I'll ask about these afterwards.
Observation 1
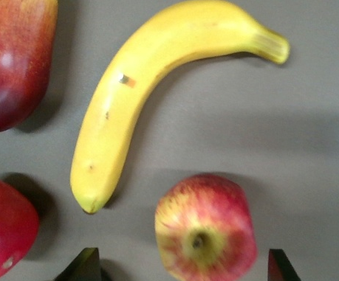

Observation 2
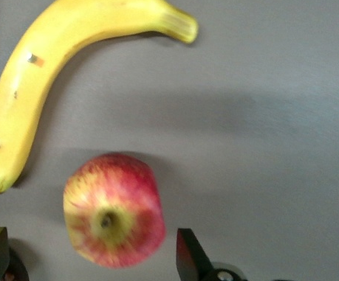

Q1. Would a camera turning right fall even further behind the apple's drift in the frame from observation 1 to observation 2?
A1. Yes.

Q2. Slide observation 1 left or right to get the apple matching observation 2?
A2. Left.

